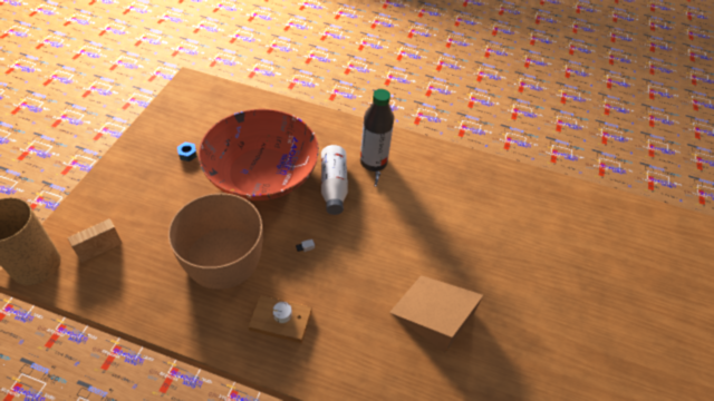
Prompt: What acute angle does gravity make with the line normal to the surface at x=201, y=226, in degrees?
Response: 78

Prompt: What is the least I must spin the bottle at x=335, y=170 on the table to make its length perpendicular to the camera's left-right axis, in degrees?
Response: 6

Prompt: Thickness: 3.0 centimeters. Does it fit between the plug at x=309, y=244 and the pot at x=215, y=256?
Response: Yes

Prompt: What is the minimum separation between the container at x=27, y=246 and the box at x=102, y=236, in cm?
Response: 2.3

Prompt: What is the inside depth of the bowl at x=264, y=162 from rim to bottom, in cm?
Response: 6.0

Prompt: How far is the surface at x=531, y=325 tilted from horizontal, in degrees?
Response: 0

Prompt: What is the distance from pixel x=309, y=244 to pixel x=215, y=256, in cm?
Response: 15.6

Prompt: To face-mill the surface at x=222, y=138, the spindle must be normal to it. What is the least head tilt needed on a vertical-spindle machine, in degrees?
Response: 54

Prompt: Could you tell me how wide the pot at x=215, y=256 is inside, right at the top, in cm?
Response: 13.8

